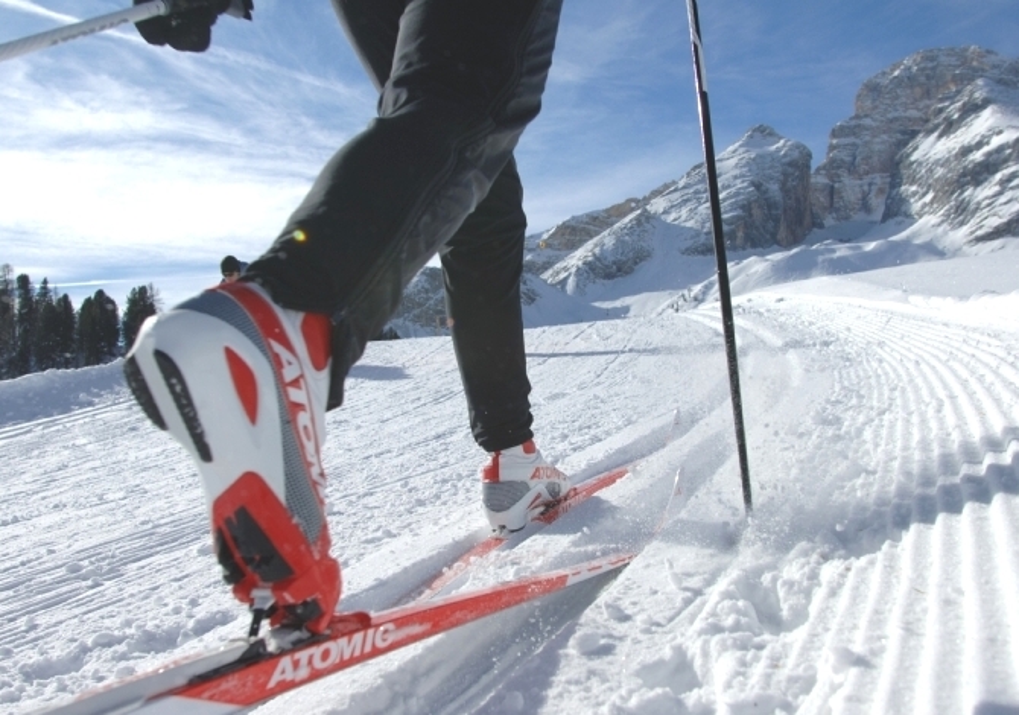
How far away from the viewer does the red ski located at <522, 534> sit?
197.2 centimetres
